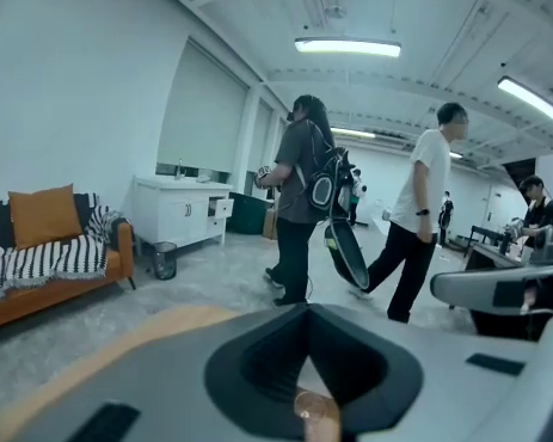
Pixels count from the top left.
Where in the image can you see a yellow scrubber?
No yellow scrubber in view, so I can't say.
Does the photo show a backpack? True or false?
True
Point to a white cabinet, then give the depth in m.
(x=182, y=213), 1.71 meters
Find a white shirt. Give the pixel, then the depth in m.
(x=432, y=190), 0.84 meters
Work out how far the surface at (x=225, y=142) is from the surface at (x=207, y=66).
About 1.19 meters apart.
